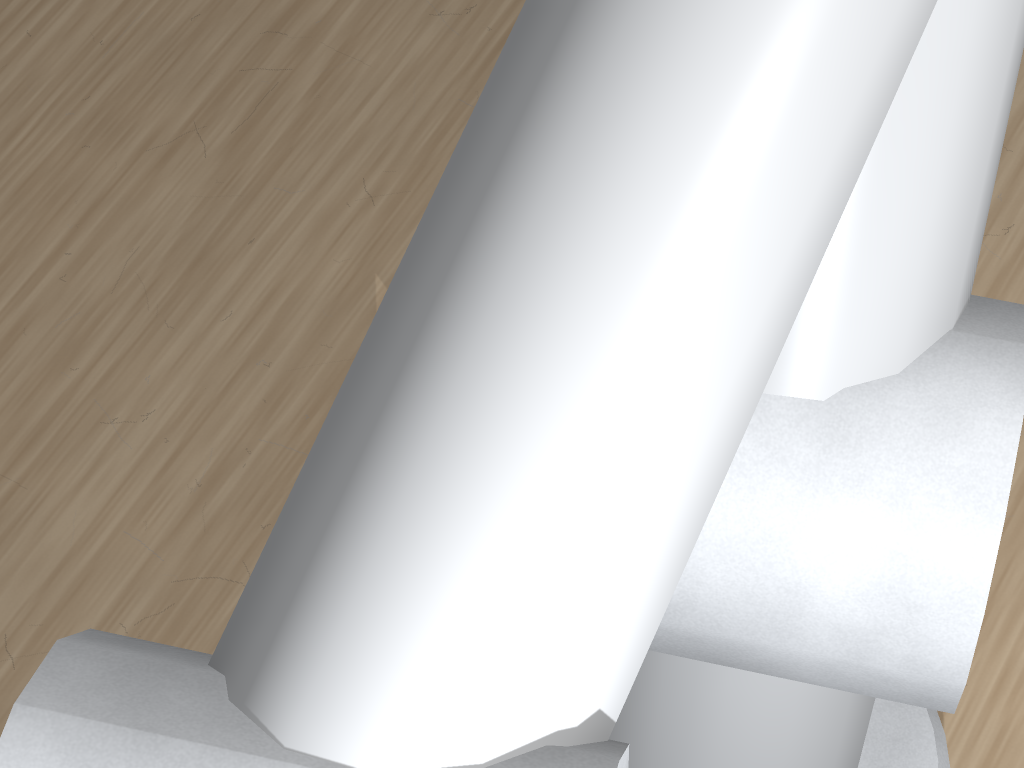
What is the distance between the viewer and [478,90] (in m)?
0.93

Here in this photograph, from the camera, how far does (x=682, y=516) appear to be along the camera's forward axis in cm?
49.0

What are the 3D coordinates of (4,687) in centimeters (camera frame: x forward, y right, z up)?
(78.2, -15.0, -9.0)

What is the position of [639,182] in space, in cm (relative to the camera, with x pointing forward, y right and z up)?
(48.2, 2.3, 3.7)

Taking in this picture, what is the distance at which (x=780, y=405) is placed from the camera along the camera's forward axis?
57.9 cm

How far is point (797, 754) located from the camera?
2.183 ft

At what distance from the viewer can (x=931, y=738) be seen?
73.8cm

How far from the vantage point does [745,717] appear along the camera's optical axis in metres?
0.65

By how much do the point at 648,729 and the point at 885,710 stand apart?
10.2 cm

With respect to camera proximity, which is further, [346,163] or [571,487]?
[346,163]

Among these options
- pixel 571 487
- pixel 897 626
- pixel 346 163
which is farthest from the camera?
pixel 346 163

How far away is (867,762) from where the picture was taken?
0.73 m

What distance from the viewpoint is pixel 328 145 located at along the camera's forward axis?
0.91 meters

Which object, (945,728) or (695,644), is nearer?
(695,644)

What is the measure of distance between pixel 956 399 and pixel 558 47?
13.7 centimetres

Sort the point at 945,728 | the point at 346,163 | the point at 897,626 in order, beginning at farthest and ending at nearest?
1. the point at 346,163
2. the point at 945,728
3. the point at 897,626

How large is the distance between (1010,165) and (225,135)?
0.27 m

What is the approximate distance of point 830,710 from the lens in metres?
0.65

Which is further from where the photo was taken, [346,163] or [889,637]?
[346,163]

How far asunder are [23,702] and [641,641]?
114 millimetres

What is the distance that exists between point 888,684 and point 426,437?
17.2cm

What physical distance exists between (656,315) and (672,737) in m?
0.21

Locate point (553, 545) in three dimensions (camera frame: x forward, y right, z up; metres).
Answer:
(0.471, 0.007, -0.029)
